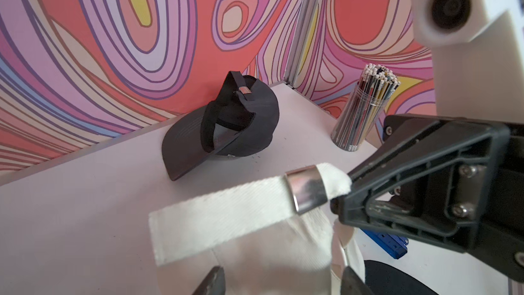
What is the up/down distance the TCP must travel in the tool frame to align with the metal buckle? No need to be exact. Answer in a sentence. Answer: Offset is 3 cm up.
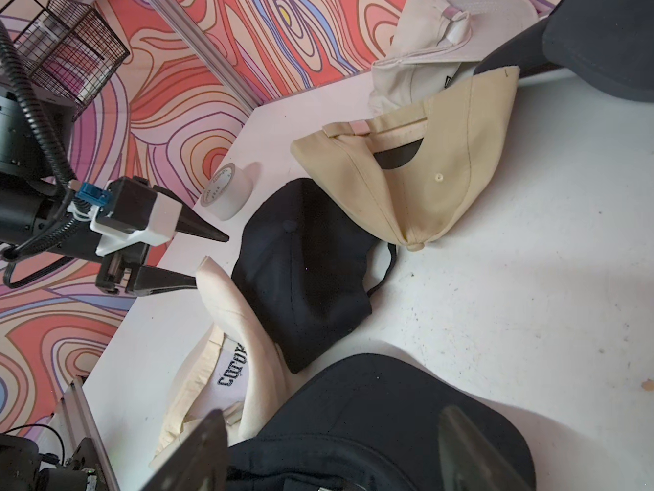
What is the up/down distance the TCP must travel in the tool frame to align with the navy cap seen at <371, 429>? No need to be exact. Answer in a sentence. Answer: Offset is 13 cm down.
